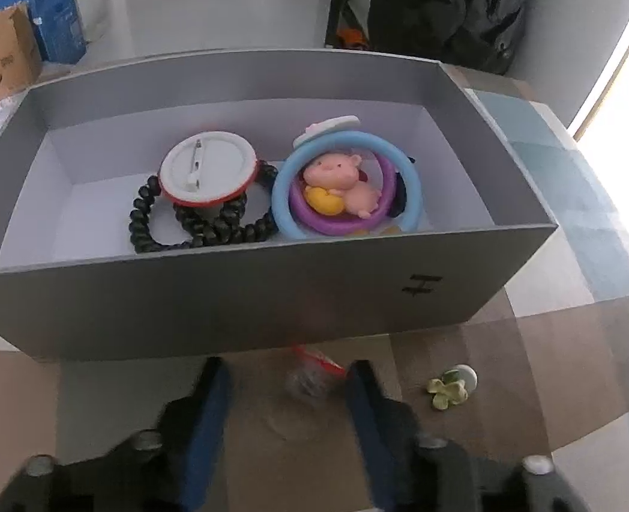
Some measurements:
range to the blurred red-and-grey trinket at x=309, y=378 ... 12.3 centimetres.
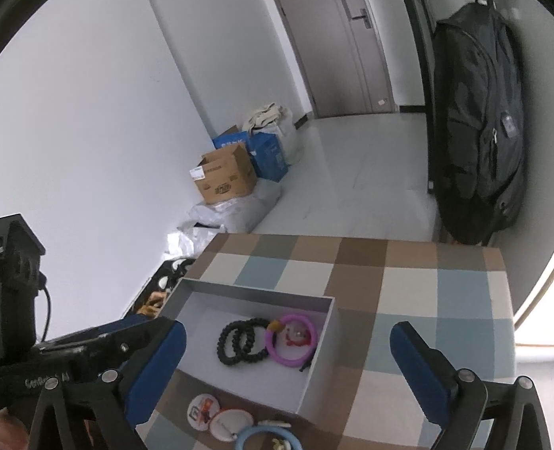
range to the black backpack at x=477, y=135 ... 25.4 centimetres.
